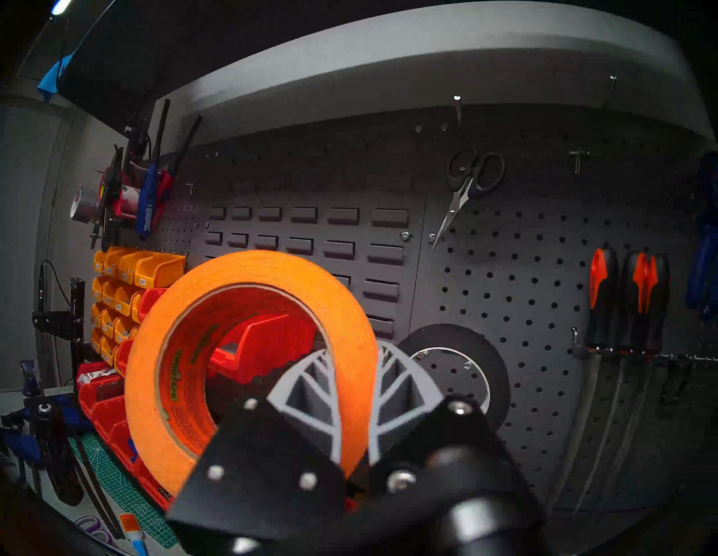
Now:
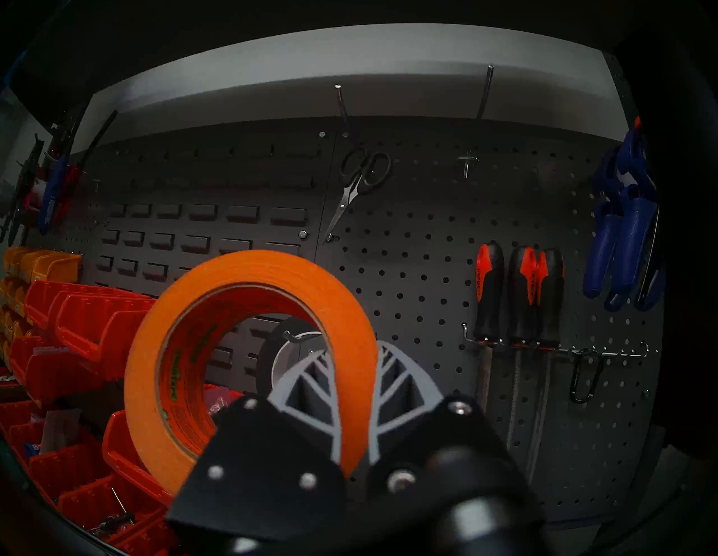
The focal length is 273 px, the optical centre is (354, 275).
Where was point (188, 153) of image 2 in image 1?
[282, 156]
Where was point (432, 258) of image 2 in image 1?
[544, 260]
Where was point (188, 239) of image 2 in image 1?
[292, 241]
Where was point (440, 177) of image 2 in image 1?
[550, 172]
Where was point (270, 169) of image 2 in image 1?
[367, 169]
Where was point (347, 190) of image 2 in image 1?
[457, 194]
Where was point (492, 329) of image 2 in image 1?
[603, 337]
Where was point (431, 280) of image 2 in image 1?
[542, 283]
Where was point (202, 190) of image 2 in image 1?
[301, 193]
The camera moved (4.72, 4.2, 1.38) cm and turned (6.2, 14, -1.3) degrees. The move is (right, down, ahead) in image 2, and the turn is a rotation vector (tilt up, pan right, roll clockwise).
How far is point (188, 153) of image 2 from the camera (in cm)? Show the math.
In image 1: (282, 156)
Lens distortion: too large to triangulate
Depth by eye ≈ 42.8 cm
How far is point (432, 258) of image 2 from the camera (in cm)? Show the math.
In image 1: (544, 260)
Lens distortion: too large to triangulate
Depth by eye ≈ 32.5 cm
